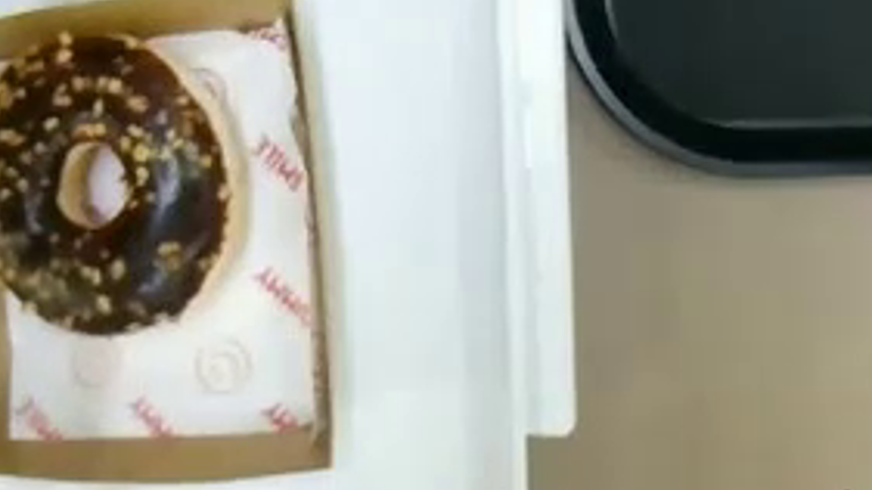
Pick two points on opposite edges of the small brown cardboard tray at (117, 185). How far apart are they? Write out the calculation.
Real size ≈ 15.2 cm
Edge pixels: (100, 0), (144, 479)
Size in the image = √((144 - 100)² + (479 - 0)²) = 481 px
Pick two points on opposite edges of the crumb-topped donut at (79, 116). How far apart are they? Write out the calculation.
Real size ≈ 9.3 cm
Edge pixels: (60, 35), (134, 330)
Size in the image = √((134 - 60)² + (330 - 35)²) = 304 px
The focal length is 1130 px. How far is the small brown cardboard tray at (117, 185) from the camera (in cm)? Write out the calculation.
Distance = focal length · real size / size in the image = 1130 · 15.2 / 481 = 35.7 cm
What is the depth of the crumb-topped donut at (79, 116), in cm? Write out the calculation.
Distance = focal length · real size / size in the image = 1130 · 9.3 / 304 = 34.6 cm
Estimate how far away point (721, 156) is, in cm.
33.5
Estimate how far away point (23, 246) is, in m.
0.331
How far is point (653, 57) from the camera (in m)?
0.341
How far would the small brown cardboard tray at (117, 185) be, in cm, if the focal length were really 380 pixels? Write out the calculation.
Distance = focal length · real size / size in the image = 380 · 15.2 / 481 = 12.0 cm
